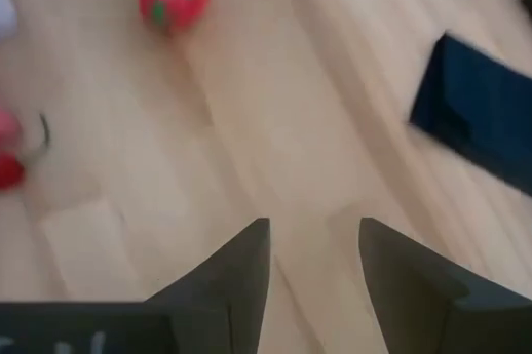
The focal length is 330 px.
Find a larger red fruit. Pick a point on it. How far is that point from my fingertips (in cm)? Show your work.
Where the fingertips would meet: at (320, 227), depth ≈ 10.9 cm
Larger red fruit: at (173, 3), depth ≈ 24.1 cm
Ahead = object depth - fingertip depth = 24.1 - 10.9 = 13.2 cm
Right of the fingertips ≈ -9.4 cm
Down from the fingertips ≈ -14.0 cm
Straight-line distance = sqrt(ahead^2 + right^2 + down^2) = sqrt(13.2^2 + (-9.4)^2 + (-14.0)^2) = 21.4 cm
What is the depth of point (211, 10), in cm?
29.4
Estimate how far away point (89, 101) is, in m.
0.249
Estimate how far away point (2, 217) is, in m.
0.217
